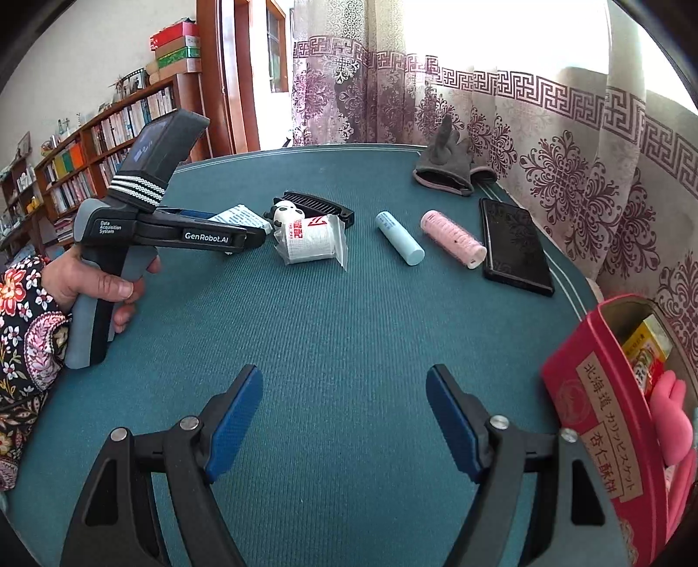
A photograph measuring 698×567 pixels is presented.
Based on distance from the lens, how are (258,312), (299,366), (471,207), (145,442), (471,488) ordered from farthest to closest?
(471,207) > (258,312) > (299,366) > (471,488) > (145,442)

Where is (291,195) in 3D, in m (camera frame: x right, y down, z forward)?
(-0.063, -0.123, 0.299)

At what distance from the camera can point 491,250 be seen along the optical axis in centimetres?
23.2

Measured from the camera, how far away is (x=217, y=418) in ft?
0.244

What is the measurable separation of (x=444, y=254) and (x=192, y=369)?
235mm

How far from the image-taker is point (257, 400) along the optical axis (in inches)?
4.13

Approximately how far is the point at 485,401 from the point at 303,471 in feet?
0.374

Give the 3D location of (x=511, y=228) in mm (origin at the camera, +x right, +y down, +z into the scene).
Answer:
(193, -80, 258)

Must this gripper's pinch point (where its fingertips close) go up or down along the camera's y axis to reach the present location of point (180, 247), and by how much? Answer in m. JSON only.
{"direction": "up", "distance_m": 0.072}

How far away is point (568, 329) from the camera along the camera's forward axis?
0.170 meters

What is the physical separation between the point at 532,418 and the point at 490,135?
0.499 m

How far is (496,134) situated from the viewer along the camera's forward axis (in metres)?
0.335

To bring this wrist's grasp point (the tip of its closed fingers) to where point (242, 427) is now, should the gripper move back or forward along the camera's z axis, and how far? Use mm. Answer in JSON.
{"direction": "back", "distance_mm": 43}

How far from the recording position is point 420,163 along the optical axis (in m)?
0.358

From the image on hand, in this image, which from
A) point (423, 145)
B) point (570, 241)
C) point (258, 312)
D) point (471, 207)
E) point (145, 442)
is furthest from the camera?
point (423, 145)

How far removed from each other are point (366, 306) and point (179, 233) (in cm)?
14.6

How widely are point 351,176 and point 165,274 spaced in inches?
11.11

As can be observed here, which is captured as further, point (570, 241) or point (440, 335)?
point (570, 241)

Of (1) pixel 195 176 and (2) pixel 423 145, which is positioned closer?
(1) pixel 195 176

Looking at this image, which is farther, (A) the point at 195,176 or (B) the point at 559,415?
(A) the point at 195,176

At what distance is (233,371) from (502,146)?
0.480 m

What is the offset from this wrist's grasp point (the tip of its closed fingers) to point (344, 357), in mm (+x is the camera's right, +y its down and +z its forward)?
(-1, 1, 39)

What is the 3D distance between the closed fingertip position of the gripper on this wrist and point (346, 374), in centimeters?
3.2

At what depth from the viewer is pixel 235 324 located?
7.40 inches

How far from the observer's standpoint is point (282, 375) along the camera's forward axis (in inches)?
6.28

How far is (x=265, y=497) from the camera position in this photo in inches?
4.20

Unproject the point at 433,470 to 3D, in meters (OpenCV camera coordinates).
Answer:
(0.048, 0.092, 0.116)
